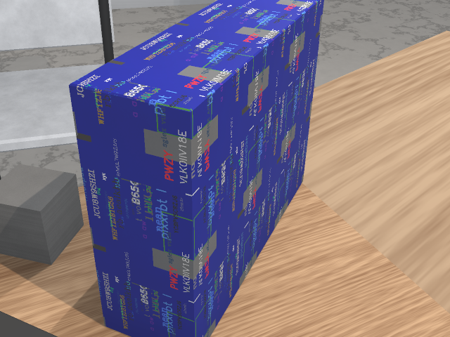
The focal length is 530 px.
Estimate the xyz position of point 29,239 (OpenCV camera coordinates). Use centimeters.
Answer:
(-13.2, 4.8, 36.2)

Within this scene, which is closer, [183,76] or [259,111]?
[183,76]

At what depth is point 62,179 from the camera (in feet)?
1.23

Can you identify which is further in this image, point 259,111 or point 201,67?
point 259,111

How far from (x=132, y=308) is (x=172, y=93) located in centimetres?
13.6

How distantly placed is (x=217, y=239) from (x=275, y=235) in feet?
0.40

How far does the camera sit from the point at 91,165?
25.9 centimetres

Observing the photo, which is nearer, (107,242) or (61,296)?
(107,242)

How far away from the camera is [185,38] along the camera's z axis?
0.29m

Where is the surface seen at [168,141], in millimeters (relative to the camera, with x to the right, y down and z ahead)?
(-24, -12, 231)

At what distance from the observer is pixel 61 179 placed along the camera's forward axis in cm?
37.6

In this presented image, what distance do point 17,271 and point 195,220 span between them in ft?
0.57

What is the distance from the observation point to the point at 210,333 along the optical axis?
318 millimetres

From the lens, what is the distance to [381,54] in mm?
2996

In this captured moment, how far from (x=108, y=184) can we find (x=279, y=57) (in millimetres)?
127

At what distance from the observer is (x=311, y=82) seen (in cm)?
40.2

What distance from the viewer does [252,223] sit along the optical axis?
346 mm
